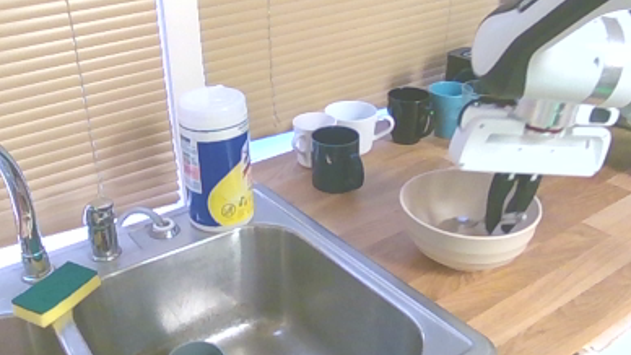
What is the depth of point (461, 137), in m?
0.80
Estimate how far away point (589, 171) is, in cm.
82.7
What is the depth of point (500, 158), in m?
0.81
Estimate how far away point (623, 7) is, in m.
0.53
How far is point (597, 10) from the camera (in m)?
0.54
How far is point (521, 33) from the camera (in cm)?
61.6
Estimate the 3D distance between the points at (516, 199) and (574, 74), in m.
0.26
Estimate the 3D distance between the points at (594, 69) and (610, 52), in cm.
2.2
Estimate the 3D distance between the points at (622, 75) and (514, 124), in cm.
16.1
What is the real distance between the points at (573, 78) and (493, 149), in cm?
17.3
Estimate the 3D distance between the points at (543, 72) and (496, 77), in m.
0.04
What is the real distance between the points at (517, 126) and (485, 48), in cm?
17.0
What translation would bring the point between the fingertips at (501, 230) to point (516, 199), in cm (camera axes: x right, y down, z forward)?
0.9, -4.5, -2.6
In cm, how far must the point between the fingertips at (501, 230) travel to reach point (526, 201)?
5.6
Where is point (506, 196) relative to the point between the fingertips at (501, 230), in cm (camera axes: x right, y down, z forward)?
-0.8, -5.0, -3.7
